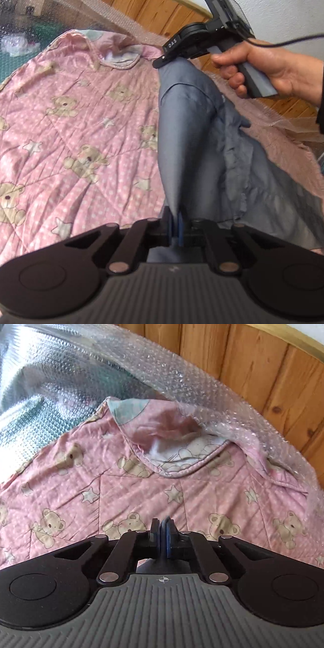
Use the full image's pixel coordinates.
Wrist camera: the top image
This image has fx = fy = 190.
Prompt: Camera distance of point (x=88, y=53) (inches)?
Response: Approximately 14.7 in

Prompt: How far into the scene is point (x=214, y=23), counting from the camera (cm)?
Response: Approximately 18.0 cm

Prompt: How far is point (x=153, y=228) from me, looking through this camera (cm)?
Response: Approximately 10.3 cm

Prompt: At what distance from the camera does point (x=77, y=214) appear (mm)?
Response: Approximately 192 mm

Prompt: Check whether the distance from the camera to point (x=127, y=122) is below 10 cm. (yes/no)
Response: No

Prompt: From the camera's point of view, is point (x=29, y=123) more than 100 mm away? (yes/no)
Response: Yes

